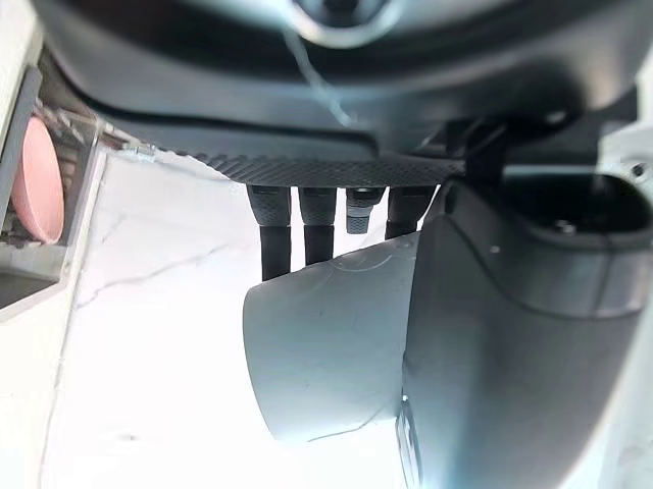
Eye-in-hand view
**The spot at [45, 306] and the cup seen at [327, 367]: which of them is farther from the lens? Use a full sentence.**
Ranking the spot at [45, 306] and the cup seen at [327, 367] by depth, the farther comes out as the spot at [45, 306].

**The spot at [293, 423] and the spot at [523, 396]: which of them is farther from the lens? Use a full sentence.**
Ranking the spot at [293, 423] and the spot at [523, 396] by depth, the farther comes out as the spot at [293, 423].

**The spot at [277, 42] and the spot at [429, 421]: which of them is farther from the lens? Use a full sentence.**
Ranking the spot at [277, 42] and the spot at [429, 421] by depth, the farther comes out as the spot at [429, 421].

